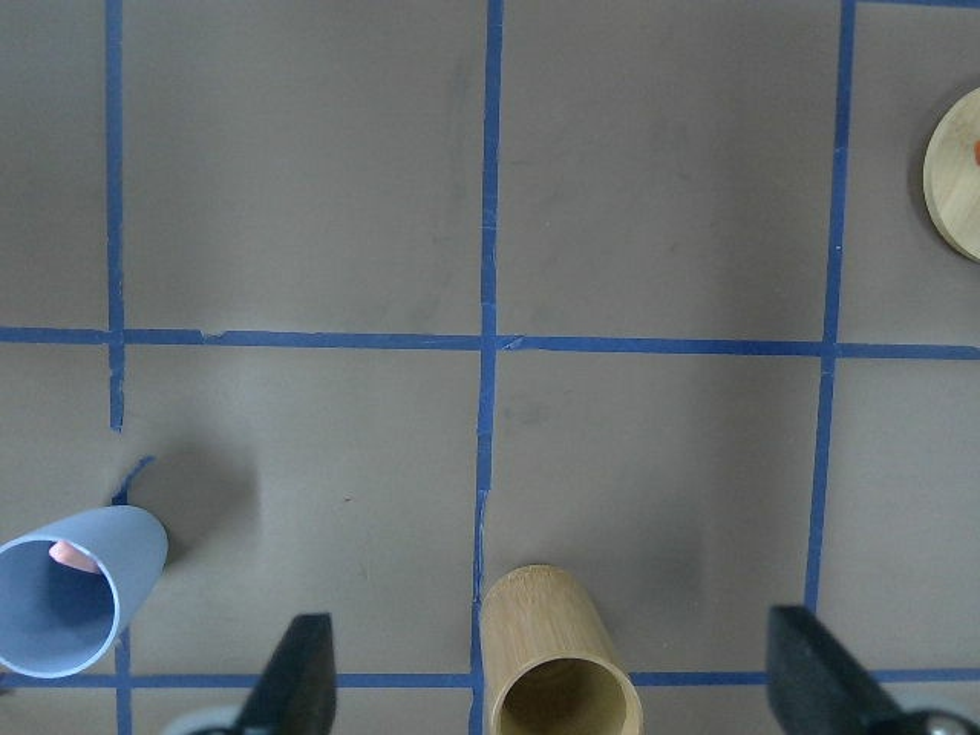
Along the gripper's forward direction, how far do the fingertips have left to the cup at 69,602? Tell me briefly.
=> The cup at 69,602: 26.9 centimeters.
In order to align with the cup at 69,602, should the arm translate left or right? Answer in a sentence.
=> Pretty sure it's left.
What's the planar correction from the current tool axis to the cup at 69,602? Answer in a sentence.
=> It's 27.6 centimeters to the left and 11.9 centimeters down in the gripper's frame.
